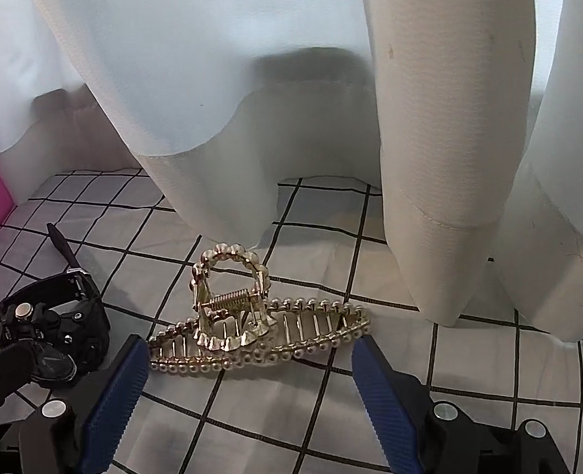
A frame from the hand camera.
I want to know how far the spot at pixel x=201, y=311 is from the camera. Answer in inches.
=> Around 5 in
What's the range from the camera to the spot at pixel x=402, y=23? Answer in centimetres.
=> Around 7 cm
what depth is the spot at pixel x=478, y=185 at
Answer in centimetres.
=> Around 9 cm
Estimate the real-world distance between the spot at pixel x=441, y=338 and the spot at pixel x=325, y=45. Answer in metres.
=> Around 0.16 m
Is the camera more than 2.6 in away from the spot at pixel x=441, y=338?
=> Yes
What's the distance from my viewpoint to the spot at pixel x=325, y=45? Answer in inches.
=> Around 6 in
